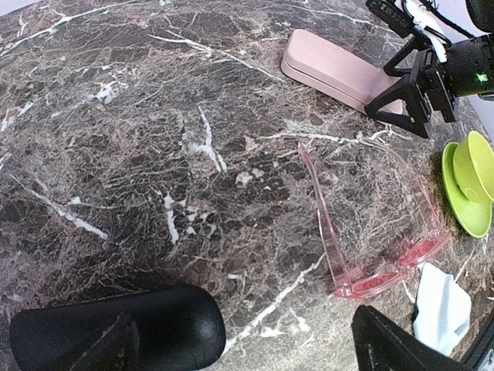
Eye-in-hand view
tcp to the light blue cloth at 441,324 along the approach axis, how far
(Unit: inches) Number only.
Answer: 2.9
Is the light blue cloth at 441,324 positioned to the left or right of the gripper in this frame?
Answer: right
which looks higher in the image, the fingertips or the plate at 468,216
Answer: The plate at 468,216
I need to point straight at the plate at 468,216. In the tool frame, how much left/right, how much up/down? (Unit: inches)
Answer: right 12.9, then down 2.6
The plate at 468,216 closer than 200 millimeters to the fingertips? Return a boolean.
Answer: False
